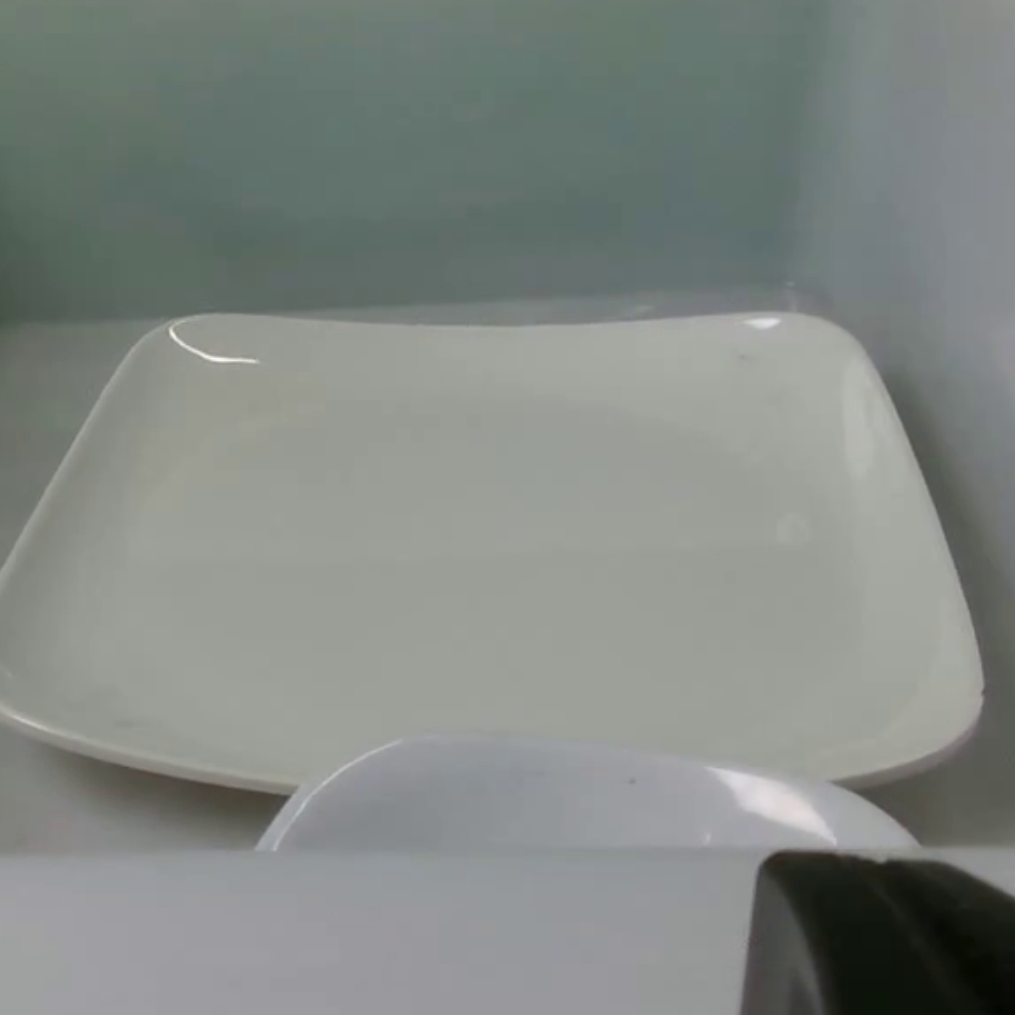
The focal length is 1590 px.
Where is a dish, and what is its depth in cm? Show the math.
Pixel: (587, 790)
Endpoints: (295, 795), (857, 795)
Size in the image = 857 - 295 = 562 px
Physical size ~ 10.8 cm
Depth = focal length * physical size / size in the image = 1590 * 10.8 / 562 = 30.6 cm
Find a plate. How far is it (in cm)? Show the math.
Pixel: (481, 545)
Endpoints: (11, 554), (950, 554)
Size in the image = 950 - 11 = 939 px
Physical size ~ 25.4 cm
Depth = focal length * physical size / size in the image = 1590 * 25.4 / 939 = 43.0 cm
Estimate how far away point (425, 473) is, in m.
0.498
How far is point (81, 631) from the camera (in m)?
0.437
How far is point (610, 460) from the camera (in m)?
0.497
